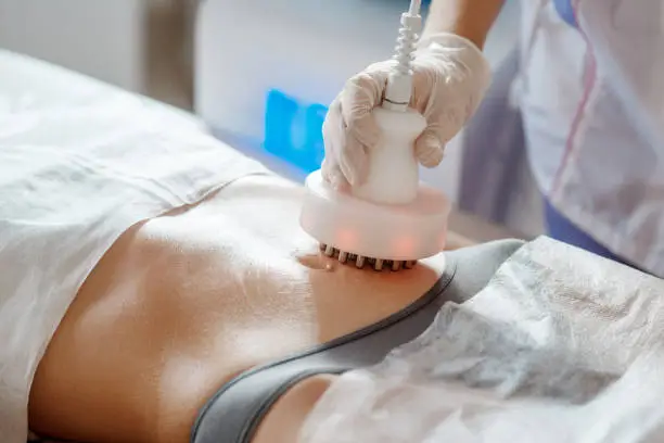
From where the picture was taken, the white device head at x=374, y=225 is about 80.1cm away.
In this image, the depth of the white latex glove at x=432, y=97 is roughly 88.2cm.
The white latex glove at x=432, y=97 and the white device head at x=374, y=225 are 12.9cm apart.
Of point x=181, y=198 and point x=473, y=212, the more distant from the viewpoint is point x=473, y=212.
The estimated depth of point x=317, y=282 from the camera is 83.0cm.
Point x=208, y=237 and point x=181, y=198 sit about 6.1cm from each other.
